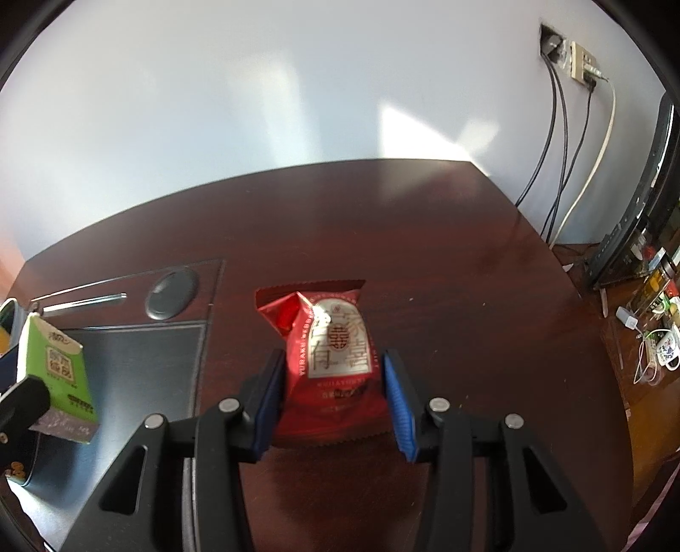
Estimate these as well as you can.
Which of these two is further from the camera: the spot at pixel (370, 309), the spot at pixel (230, 429)?

The spot at pixel (370, 309)

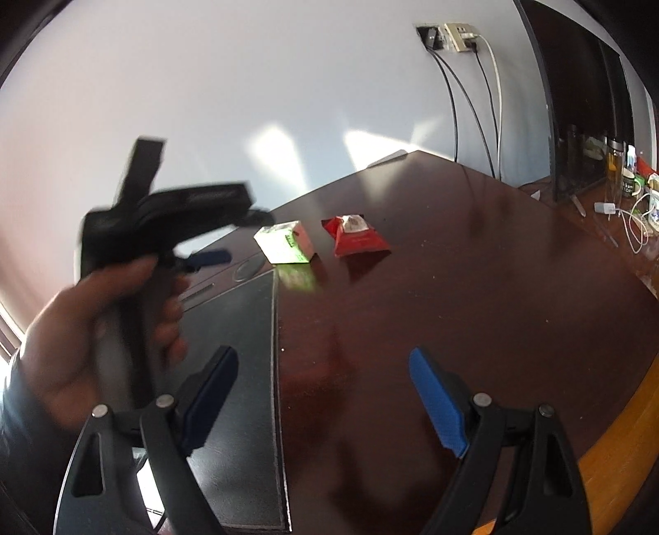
Which of these two is further from the camera: the spot at pixel (119, 340), the spot at pixel (389, 351)?

The spot at pixel (389, 351)

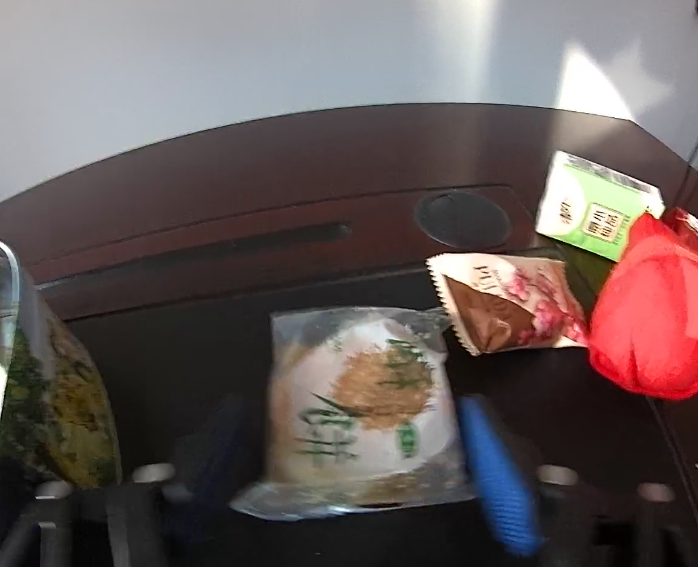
Which of these two is further from the camera: the spot at pixel (636, 405), the spot at pixel (261, 512)?

The spot at pixel (636, 405)

